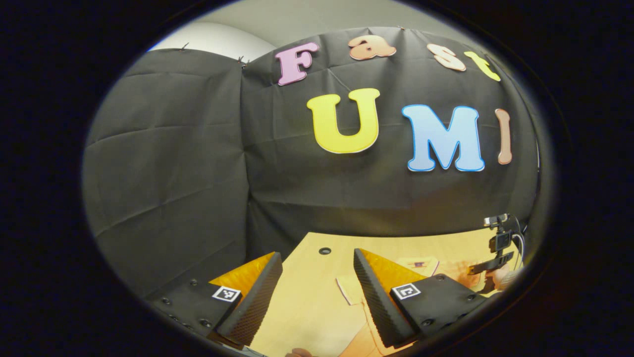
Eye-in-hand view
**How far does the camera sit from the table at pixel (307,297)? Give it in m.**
0.39

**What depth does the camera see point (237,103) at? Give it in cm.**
103

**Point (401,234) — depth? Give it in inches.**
27

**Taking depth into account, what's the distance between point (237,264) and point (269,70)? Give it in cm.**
170

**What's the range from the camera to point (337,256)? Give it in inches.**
24

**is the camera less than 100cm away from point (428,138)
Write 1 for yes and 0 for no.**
1

